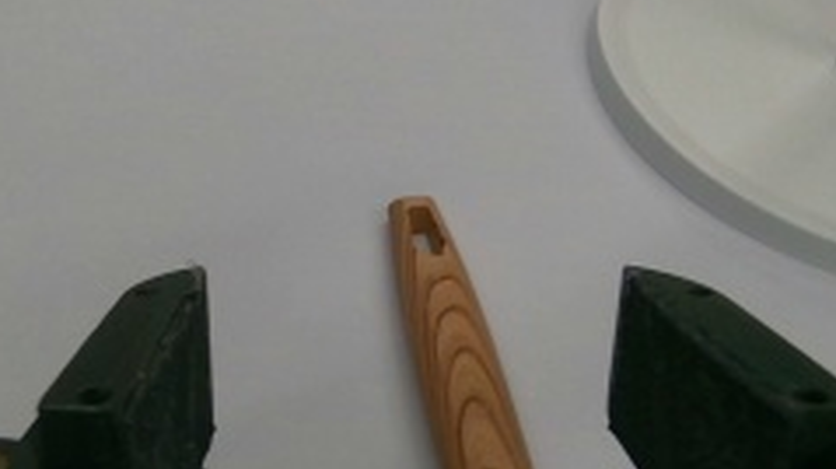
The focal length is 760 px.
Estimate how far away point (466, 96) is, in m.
0.29
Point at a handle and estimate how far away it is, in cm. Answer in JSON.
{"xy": [463, 386], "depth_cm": 19.4}
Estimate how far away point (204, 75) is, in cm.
29.0
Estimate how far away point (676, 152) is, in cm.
26.2
